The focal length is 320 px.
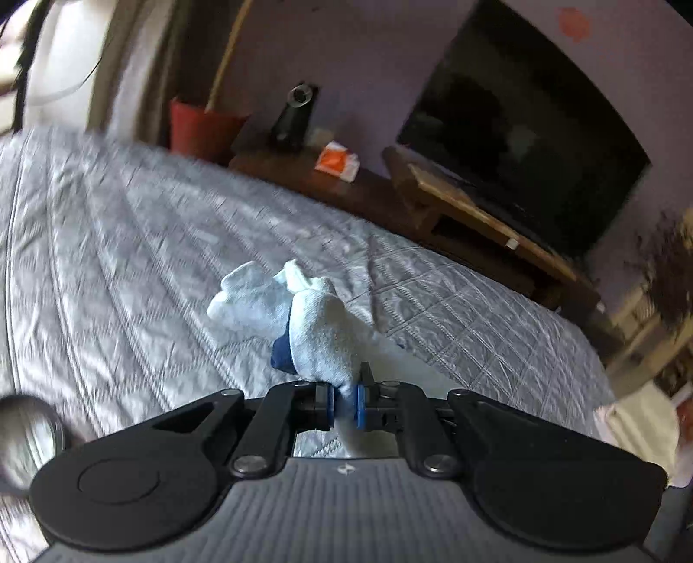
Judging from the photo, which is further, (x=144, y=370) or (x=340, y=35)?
(x=340, y=35)

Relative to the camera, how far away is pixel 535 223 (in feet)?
3.723

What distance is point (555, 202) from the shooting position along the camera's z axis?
1062 millimetres

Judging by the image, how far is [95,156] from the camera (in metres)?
0.324

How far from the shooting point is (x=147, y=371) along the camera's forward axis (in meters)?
0.190

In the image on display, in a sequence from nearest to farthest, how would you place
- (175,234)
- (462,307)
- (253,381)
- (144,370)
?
(144,370)
(253,381)
(175,234)
(462,307)

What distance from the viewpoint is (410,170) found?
0.956 meters

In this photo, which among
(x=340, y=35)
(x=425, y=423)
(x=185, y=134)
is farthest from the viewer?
(x=340, y=35)

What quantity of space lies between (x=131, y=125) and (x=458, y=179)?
117.4 centimetres

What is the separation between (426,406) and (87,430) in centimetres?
19.6

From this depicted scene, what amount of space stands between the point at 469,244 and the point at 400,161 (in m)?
0.371

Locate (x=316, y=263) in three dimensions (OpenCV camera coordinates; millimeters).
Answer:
(-31, -34, 365)

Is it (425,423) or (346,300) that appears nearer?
(425,423)

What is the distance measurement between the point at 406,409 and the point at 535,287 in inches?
55.42

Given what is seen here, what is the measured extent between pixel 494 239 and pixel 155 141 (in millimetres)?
1183

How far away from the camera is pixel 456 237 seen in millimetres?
1046

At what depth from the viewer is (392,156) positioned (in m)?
1.088

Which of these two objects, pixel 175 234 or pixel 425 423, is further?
pixel 175 234

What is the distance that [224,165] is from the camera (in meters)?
0.887

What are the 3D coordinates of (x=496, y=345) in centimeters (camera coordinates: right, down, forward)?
(21.2, 7.3, 41.0)

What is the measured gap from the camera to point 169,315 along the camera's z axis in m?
0.231

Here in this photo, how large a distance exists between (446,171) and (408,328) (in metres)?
0.987

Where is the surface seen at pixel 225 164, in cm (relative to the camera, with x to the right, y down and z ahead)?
(-36.6, -39.5, 89.0)
